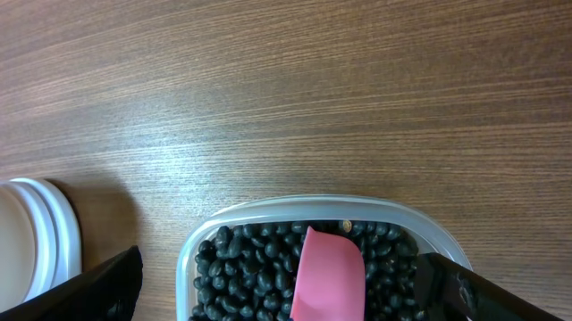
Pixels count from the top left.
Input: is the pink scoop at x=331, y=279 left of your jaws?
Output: No.
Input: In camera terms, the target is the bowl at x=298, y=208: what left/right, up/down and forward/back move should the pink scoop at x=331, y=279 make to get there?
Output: Left 1.5 cm, up 3.3 cm, forward 1.4 cm.
